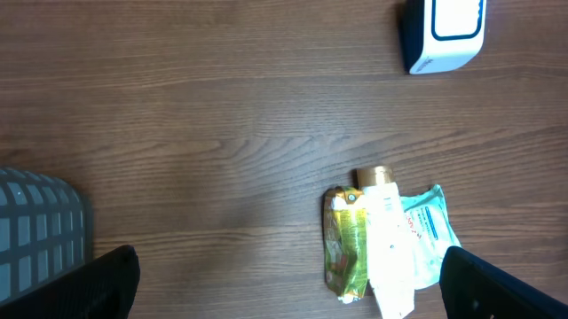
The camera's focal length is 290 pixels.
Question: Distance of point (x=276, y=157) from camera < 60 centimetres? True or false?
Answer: true

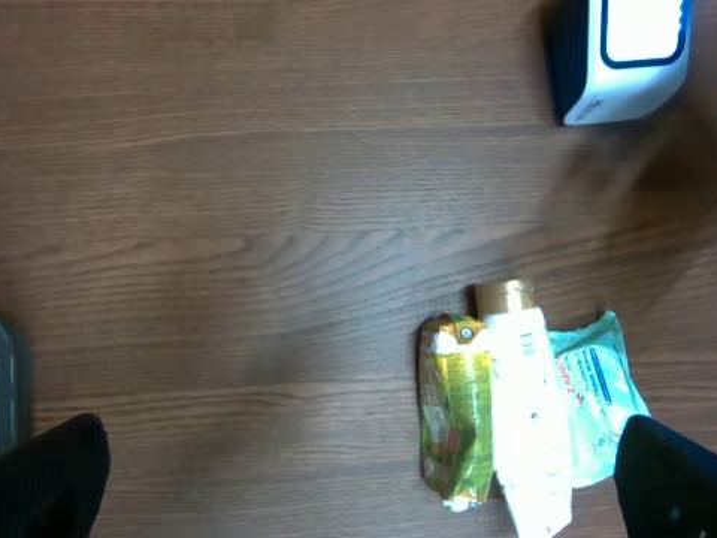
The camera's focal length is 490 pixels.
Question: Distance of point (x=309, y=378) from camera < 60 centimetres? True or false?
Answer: true

